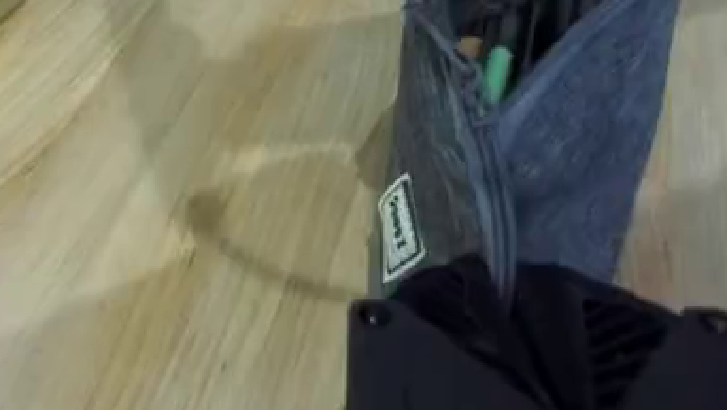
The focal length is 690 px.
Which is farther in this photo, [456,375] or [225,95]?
[225,95]

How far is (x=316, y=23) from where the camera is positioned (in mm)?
368

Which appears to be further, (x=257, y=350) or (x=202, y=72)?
(x=202, y=72)

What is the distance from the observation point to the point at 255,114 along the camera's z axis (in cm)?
32.5

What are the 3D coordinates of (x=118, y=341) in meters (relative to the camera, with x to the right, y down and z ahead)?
(-0.091, 0.051, 0.251)

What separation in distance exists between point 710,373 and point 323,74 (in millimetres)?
254

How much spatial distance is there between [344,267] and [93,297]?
99mm

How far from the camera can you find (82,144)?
30.5cm

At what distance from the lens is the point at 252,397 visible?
9.56 inches

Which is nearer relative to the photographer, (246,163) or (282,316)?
(282,316)

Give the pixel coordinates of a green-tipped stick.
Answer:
[497, 68]

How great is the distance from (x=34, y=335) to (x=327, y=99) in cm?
16.8

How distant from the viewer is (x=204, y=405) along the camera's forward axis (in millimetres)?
240

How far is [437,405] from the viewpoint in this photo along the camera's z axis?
0.386 feet

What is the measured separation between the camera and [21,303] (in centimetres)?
25.6

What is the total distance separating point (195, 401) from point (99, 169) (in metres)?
0.118

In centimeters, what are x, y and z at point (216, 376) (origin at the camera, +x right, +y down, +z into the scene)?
(-5.4, 6.2, 24.6)

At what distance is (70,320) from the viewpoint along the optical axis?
25.4cm
